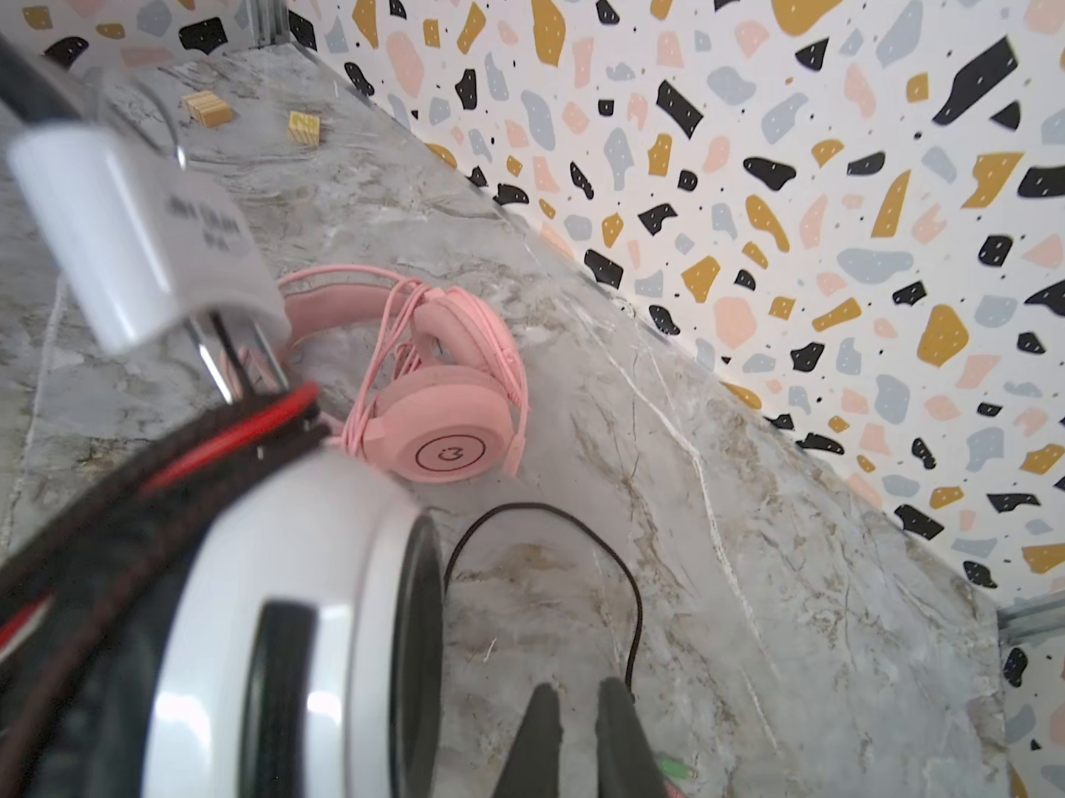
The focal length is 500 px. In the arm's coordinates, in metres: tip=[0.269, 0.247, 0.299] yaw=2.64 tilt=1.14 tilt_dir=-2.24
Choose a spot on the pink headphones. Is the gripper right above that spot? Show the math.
Pink headphones: at (431, 428)
Where the gripper would land: (417, 786)
Offset right in the picture ≈ -0.033 m (measured in the arm's xy plane; from this camera angle, the point appears right of the landing spot)
Offset up in the picture ≈ 0.184 m
Picture right, in the arm's axes = (cos(yaw), sin(yaw)) = (cos(2.64), sin(2.64)) = (-0.877, 0.481)
Picture up, in the arm's axes = (-sin(yaw), cos(yaw)) = (-0.481, -0.877)
Move = offset right × picture right + offset up × picture up = -0.033 × (-0.877, 0.481) + 0.184 × (-0.481, -0.877) = (-0.060, -0.177) m
New position = tip + move = (0.269, 0.247) + (-0.060, -0.177) = (0.209, 0.070) m
Distance to move = √((-0.060)² + (-0.177)²) = 0.187 m
Lined up (within 0.02 m)? 0.187 ≥ 0.02, so no
